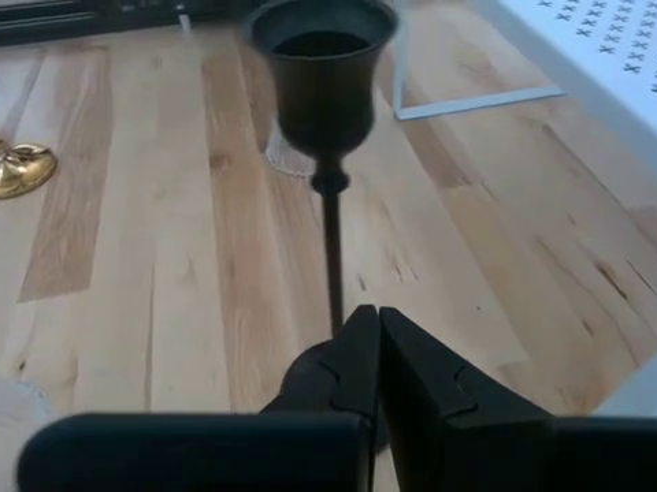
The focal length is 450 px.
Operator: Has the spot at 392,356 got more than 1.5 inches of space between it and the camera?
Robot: yes
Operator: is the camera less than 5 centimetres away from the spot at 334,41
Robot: no
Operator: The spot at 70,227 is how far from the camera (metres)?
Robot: Its depth is about 0.338 metres.
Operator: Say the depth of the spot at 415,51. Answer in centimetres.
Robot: I'd say 49.4 centimetres.
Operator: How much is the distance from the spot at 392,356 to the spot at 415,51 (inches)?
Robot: It's about 19.1 inches.
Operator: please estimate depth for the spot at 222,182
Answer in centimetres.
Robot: The camera is 36.5 centimetres from the spot at 222,182.
